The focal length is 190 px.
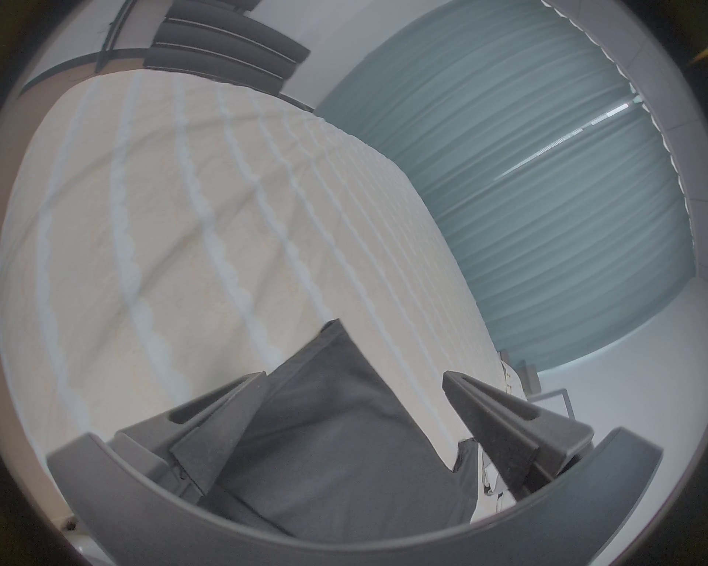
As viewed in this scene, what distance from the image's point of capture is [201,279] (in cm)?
13.2

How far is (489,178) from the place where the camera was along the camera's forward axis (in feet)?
3.59

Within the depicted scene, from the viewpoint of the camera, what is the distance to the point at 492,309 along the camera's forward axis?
4.397ft

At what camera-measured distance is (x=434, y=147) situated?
121.6 cm

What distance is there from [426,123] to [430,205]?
67.5 centimetres

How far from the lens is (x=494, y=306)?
1.33m

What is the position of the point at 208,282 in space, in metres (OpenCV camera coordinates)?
(-0.119, -0.001, 0.135)

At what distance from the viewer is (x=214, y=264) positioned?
5.65 inches

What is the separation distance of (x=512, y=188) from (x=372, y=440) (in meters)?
1.65

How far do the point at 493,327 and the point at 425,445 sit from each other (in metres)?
1.58

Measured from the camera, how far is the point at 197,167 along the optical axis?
0.16 meters

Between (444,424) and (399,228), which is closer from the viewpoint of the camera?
(444,424)

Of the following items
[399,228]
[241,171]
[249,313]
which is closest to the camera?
[249,313]

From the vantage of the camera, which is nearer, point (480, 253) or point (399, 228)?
point (399, 228)

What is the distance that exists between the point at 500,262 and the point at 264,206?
5.204ft

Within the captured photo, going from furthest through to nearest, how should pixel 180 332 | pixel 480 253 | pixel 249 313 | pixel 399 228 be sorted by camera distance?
pixel 480 253 → pixel 399 228 → pixel 249 313 → pixel 180 332

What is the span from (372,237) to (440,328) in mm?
283

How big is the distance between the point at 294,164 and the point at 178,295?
0.27 metres

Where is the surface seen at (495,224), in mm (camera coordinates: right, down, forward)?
(1042, -430, 1173)

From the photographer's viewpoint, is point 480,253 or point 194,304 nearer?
point 194,304

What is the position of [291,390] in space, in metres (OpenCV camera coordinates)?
(-0.052, 0.091, 0.145)

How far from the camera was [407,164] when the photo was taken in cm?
136.3

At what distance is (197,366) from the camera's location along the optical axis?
0.11 m
